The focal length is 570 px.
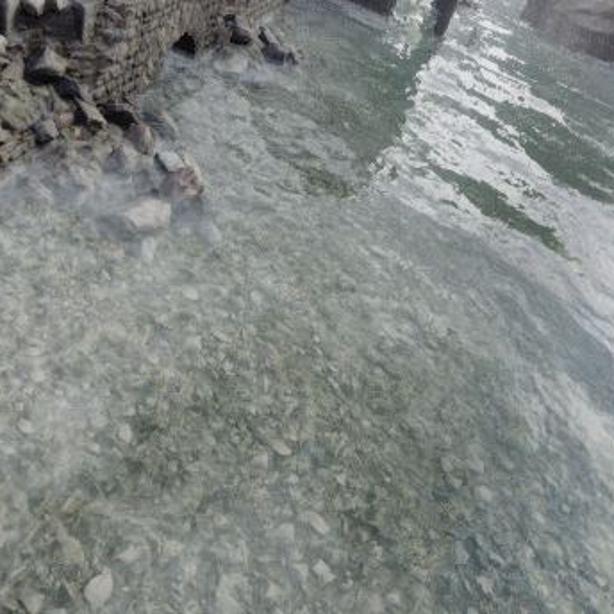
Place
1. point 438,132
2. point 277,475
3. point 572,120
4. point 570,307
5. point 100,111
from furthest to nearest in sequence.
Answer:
point 572,120, point 438,132, point 570,307, point 100,111, point 277,475

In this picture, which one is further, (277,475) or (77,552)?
(277,475)

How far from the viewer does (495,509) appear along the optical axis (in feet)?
21.8

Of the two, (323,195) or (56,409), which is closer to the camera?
(56,409)

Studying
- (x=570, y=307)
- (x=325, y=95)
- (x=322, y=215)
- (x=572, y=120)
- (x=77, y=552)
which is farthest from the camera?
(x=572, y=120)

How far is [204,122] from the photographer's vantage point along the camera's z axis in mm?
10786

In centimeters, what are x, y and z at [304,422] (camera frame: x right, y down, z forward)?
(-6, 132, 640)

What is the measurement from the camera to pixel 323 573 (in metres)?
5.09

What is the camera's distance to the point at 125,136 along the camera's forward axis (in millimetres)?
8588

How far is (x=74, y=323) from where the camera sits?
19.6 ft

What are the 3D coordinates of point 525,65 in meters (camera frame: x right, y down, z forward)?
(10.02, -11.17, 28.67)

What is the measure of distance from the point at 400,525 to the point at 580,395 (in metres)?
4.68

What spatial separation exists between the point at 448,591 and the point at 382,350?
3.30 meters

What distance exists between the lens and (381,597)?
5198 millimetres

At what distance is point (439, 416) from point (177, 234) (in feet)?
14.1

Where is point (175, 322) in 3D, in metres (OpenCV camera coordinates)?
(-1.59, 0.20, 6.68)

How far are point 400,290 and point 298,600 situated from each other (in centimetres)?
550

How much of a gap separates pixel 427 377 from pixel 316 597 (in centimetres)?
376

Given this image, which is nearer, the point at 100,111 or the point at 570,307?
the point at 100,111

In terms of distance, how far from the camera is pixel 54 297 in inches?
240

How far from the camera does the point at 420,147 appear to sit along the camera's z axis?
14.9 meters

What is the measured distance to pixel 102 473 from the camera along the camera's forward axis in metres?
4.84

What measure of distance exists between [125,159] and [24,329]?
323cm
